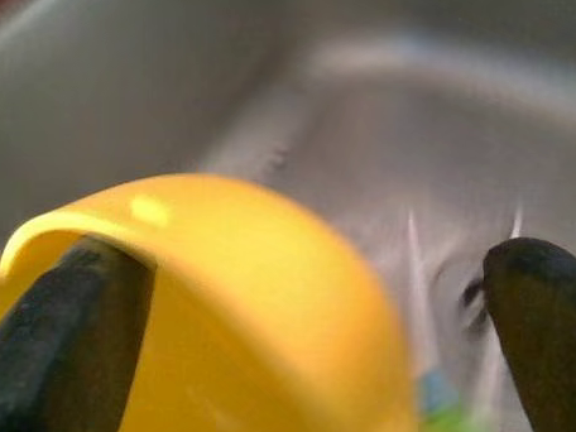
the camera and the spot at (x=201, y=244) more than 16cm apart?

No.

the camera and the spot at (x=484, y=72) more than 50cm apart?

No.

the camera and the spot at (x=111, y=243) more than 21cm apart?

No.

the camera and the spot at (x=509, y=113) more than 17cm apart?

Yes.

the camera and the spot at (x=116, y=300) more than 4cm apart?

Yes.

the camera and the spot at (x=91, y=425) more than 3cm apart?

Yes.

